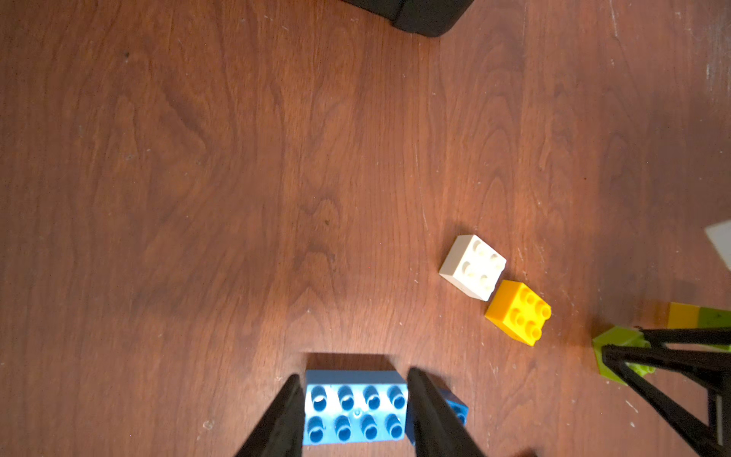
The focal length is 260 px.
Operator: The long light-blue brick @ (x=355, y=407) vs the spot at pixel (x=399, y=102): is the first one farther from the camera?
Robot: no
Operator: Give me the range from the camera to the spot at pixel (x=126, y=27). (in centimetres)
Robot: around 14.5 cm
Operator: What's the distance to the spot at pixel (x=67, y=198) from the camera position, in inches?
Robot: around 5.4 in
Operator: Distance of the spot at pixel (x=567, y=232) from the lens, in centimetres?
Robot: around 21.6 cm
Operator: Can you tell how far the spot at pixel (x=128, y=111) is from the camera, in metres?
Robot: around 0.144 m
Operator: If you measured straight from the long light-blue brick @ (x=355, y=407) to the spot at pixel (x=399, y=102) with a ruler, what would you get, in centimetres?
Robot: around 18.8 cm
